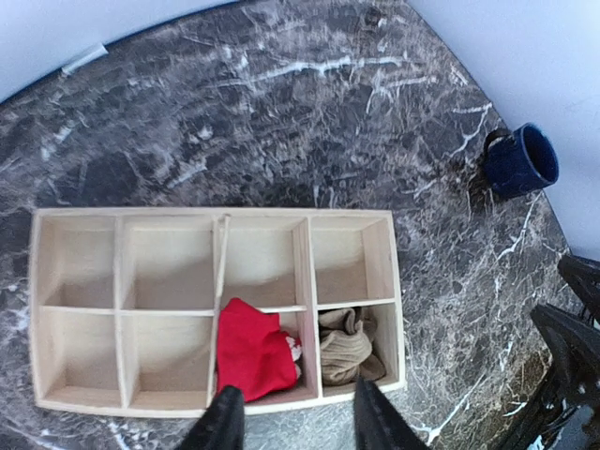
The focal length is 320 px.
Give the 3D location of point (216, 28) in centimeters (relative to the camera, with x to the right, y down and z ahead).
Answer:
(-9.6, -25.1, 34.9)

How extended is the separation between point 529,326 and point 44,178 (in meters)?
0.638

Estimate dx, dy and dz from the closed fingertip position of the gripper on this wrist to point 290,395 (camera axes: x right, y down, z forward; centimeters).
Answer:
(-0.4, 8.5, 14.6)

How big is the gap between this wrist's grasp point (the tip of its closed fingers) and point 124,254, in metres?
0.193

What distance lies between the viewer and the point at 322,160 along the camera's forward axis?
1.108 feet

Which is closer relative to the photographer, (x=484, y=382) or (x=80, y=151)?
(x=80, y=151)

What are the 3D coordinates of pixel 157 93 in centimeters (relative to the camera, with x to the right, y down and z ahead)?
(-14.7, -14.4, 30.9)

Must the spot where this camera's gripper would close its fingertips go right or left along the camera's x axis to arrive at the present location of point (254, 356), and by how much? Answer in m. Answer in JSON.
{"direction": "left", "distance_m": 0.031}

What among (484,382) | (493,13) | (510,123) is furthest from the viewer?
(510,123)

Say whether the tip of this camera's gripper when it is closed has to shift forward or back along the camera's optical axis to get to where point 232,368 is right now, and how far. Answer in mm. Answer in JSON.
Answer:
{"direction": "forward", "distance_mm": 123}

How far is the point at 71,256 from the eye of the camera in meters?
0.248

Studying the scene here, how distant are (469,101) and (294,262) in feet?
1.280

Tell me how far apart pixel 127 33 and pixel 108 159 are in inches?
7.25

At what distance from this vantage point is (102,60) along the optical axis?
11.87 inches

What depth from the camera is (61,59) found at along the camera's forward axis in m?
0.289

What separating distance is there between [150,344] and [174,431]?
0.281ft

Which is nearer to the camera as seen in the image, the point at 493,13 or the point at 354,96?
the point at 354,96

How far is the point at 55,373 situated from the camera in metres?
0.205

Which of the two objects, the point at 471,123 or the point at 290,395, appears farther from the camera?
the point at 471,123

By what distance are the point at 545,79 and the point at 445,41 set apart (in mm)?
205

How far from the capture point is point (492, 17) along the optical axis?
0.411m

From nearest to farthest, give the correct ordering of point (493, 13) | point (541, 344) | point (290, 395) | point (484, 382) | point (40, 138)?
point (290, 395) → point (40, 138) → point (484, 382) → point (541, 344) → point (493, 13)

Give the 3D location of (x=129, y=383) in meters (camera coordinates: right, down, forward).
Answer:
(-0.125, 0.122, 0.207)

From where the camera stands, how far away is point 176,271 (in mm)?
272

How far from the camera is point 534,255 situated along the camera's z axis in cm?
39.9

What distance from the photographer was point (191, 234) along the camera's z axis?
11.13 inches

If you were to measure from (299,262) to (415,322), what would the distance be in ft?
0.500
